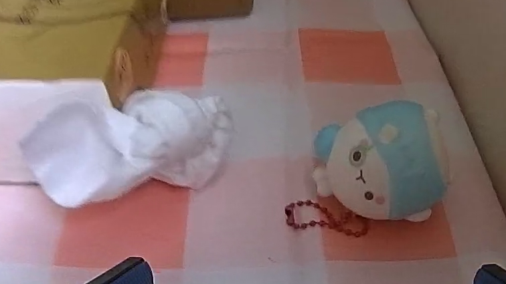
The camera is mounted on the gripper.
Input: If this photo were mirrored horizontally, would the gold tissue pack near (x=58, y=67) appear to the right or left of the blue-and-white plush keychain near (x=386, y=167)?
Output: Right.
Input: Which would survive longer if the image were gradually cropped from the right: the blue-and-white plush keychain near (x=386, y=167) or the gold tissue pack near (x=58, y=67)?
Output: The gold tissue pack.
